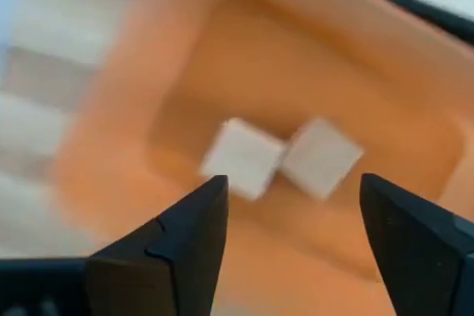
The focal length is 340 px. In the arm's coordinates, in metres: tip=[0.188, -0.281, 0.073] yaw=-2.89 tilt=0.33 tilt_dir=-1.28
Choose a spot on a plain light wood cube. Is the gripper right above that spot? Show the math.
Plain light wood cube: at (244, 154)
Going straight down, the gripper lands at: (287, 162)
Error right in the image: about -0.022 m
Error up in the image: about 0.005 m
Image right, in the arm's axes = (cos(yaw), sin(yaw)) = (cos(-2.89), sin(-2.89)) = (-0.969, -0.249)
Image up, in the arm's axes = (-sin(yaw), cos(yaw)) = (0.249, -0.969)
Move = error right * image right + error up * image up = -0.022 * (-0.969, -0.249) + 0.005 * (0.249, -0.969) = (0.023, 0.001) m
Target = tip + move = (0.188, -0.281) + (0.023, 0.001) = (0.211, -0.280) m
Distance to move = sqrt(0.023^2 + 0.001^2) = 0.023 m
Lined up (within 0.02 m)? 0.023 >= 0.02, so no
